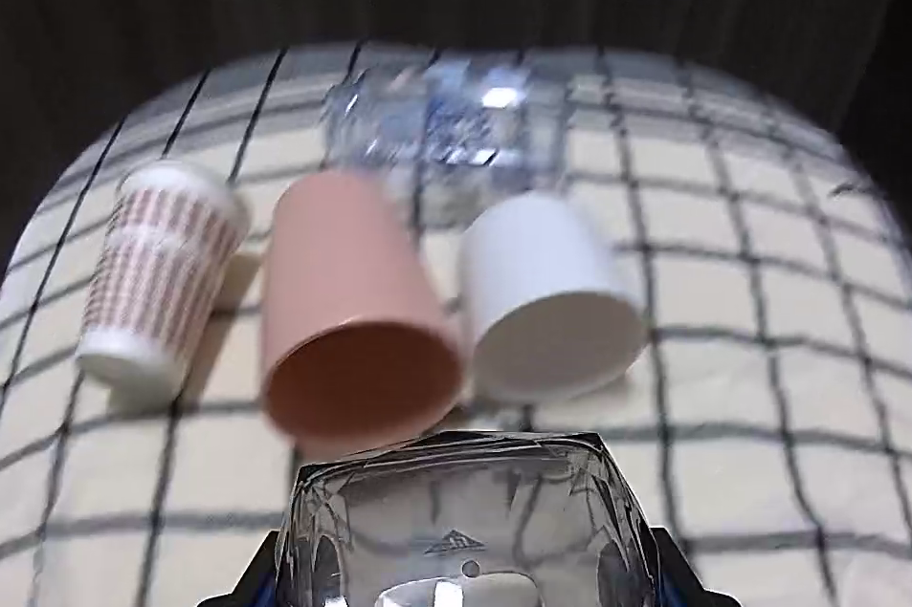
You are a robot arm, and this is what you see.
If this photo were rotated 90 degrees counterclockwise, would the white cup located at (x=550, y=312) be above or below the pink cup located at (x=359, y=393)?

above

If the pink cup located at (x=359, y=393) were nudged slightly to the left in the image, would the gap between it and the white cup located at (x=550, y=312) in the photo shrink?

no

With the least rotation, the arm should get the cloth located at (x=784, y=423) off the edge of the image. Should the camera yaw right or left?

left

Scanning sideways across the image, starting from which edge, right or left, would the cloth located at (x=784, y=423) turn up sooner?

right

